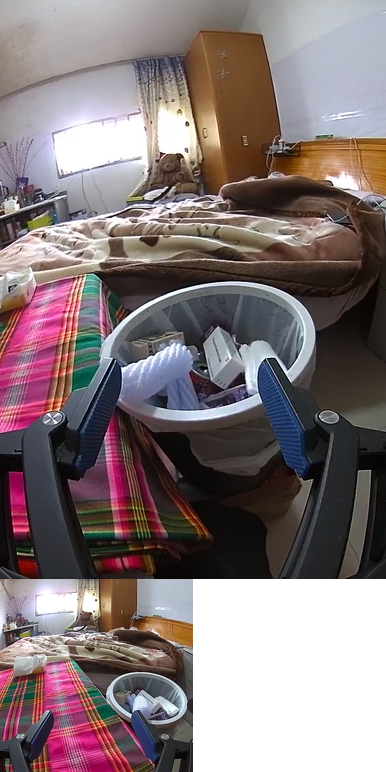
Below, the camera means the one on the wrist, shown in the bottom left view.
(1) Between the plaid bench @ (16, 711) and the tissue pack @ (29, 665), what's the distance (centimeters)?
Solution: 20.9
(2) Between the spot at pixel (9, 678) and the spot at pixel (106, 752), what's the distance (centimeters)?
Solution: 44.9
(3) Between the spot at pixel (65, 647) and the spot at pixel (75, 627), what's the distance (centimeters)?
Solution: 173.1
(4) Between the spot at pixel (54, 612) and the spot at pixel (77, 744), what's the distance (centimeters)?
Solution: 281.4
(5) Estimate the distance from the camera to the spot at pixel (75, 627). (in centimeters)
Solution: 244.0
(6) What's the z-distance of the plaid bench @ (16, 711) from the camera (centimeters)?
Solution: 24.8
